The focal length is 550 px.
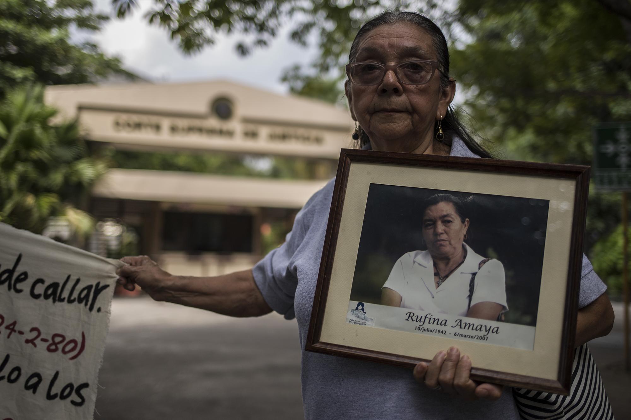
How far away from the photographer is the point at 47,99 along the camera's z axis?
14.4 meters

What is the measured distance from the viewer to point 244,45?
655cm

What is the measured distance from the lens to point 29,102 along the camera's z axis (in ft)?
17.6

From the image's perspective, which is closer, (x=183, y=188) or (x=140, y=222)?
(x=183, y=188)

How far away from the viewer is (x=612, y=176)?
600 centimetres

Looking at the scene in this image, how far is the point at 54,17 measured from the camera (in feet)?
8.71

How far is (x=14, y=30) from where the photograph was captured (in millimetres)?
2572

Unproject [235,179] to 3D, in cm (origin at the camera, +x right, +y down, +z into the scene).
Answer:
(-276, -106, 1906)

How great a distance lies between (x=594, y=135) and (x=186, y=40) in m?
4.49

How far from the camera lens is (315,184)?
19594mm

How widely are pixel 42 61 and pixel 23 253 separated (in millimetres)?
1673

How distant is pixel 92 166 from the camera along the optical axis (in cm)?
1198

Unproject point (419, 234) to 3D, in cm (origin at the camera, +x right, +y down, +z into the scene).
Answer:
(25, 6, 132)

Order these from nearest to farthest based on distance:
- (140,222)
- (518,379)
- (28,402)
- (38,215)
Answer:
(518,379) < (28,402) < (38,215) < (140,222)

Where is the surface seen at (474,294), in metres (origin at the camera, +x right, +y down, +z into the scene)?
(0.36, 0.19, 1.25)

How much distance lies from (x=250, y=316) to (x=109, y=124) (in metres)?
15.8

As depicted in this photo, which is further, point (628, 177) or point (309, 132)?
point (309, 132)

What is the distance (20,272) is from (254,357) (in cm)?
606

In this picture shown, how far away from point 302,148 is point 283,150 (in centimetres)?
65

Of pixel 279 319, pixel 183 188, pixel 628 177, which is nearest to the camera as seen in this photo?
pixel 628 177

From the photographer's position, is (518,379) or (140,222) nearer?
(518,379)

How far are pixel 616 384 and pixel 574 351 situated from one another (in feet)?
17.6

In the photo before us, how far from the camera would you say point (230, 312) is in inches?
76.2
